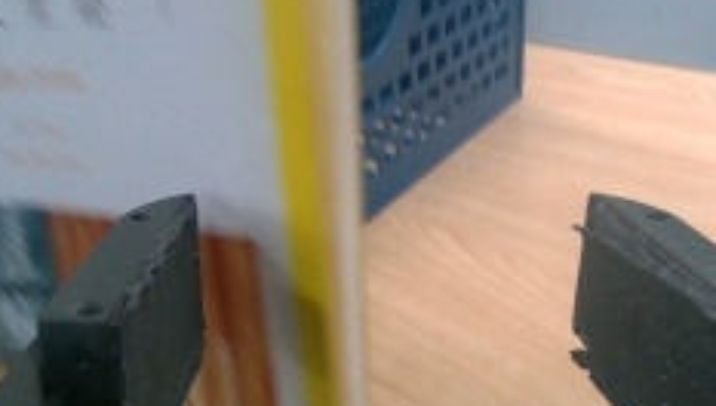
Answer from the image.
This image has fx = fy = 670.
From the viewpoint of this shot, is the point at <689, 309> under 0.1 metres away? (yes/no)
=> Yes.
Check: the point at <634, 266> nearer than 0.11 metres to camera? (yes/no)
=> Yes.
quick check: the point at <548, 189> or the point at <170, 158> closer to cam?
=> point at <170, 158>
